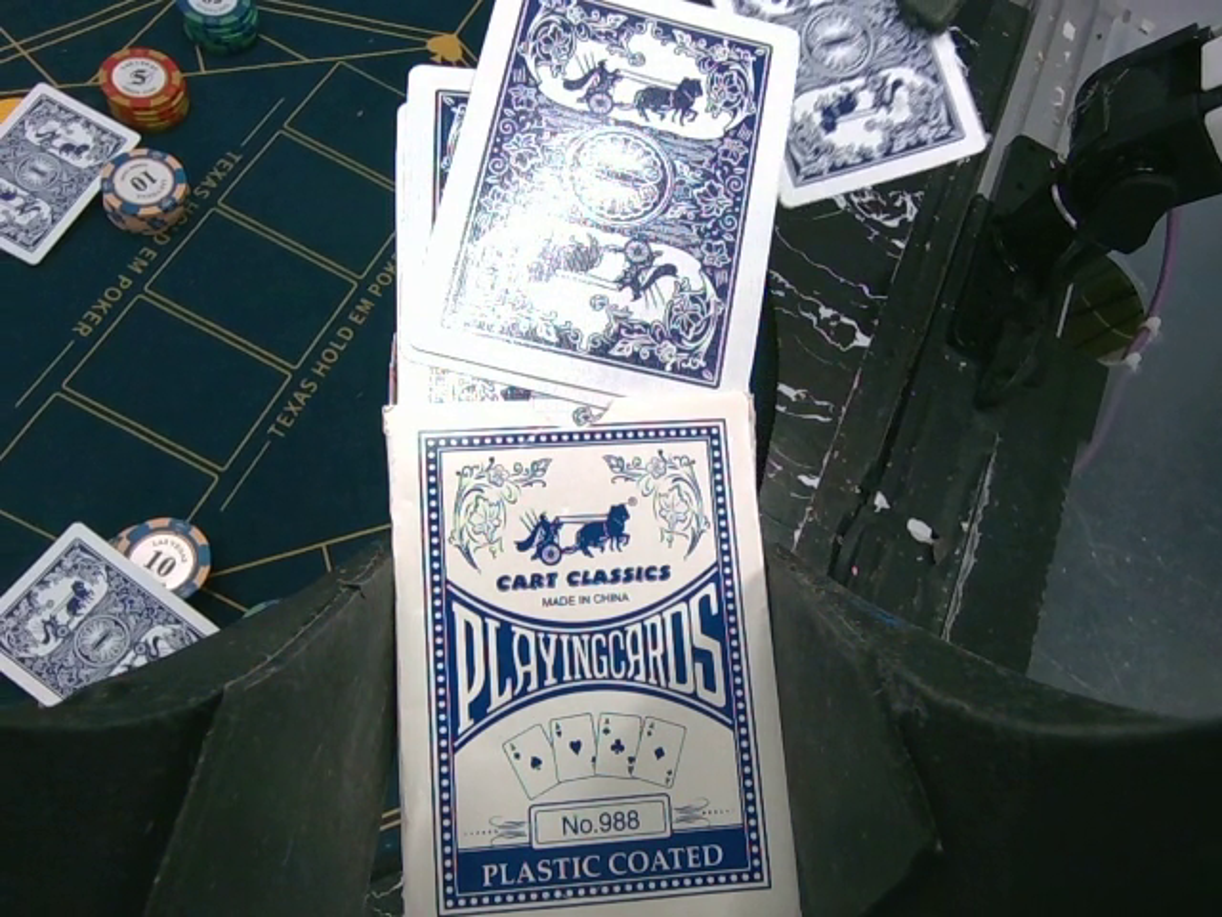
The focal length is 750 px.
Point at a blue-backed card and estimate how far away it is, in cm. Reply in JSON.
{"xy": [600, 243], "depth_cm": 14.1}
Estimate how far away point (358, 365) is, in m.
0.395
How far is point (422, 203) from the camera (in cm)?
13.9
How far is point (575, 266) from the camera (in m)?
0.139
